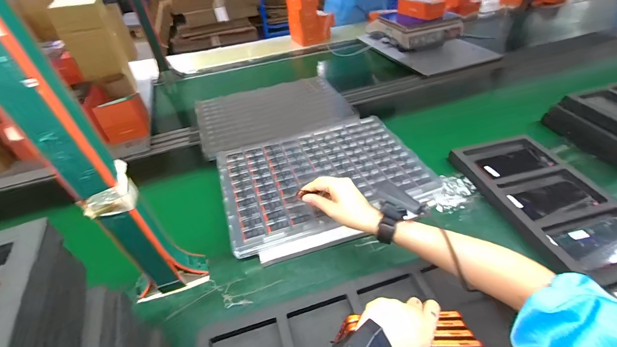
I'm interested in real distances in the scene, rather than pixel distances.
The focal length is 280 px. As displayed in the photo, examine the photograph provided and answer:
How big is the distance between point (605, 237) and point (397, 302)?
473 millimetres

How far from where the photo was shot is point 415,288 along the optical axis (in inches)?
18.35

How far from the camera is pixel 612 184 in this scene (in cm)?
68.7

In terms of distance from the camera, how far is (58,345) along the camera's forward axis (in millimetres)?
233

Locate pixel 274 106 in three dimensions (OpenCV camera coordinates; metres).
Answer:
(-0.110, -0.220, 0.917)

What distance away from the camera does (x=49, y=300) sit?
0.233m

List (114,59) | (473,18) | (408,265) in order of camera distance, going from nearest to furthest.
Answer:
(408,265), (114,59), (473,18)

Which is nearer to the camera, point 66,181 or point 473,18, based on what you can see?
point 66,181

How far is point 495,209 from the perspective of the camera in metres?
0.585

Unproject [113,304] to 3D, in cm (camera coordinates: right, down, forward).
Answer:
(-22.1, 14.8, 31.8)

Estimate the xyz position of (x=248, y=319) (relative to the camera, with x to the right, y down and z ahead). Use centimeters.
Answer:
(-9.7, 23.4, 44.9)

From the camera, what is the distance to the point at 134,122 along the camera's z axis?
796mm

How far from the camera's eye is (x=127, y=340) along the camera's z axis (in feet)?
1.039

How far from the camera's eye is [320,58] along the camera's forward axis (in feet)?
5.104

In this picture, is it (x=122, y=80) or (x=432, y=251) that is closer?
(x=432, y=251)

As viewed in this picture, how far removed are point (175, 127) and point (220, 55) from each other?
494 mm

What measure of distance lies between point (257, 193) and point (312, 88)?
0.457m

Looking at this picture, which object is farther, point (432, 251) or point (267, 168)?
point (267, 168)

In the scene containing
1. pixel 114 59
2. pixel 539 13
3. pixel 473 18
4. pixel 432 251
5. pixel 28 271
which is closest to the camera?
pixel 28 271

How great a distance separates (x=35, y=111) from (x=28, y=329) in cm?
18.4

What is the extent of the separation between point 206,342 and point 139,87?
109.0cm

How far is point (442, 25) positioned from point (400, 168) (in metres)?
0.909

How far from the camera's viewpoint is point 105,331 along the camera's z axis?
29.1 cm
